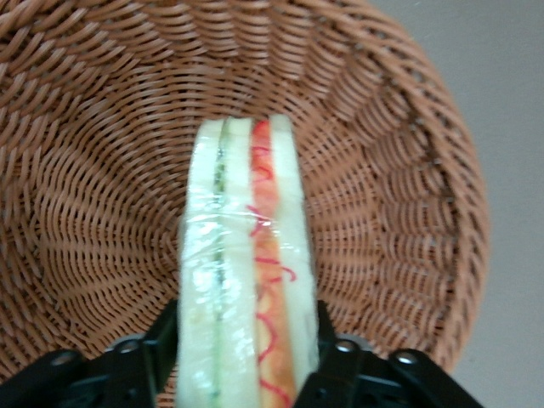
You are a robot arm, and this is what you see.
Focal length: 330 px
What is the current distance between the fingertips and the sandwich @ [247, 256], in centimetres? Digits only. 4.8
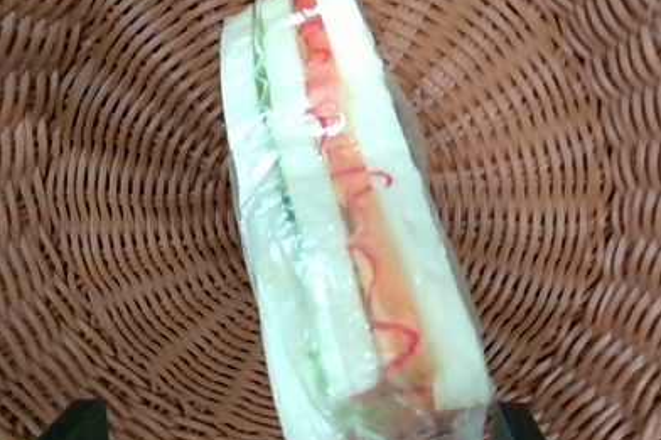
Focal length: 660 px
What is the current distance between the fingertips and the sandwich @ [346, 282], in centimetres? Digits only. 3.4
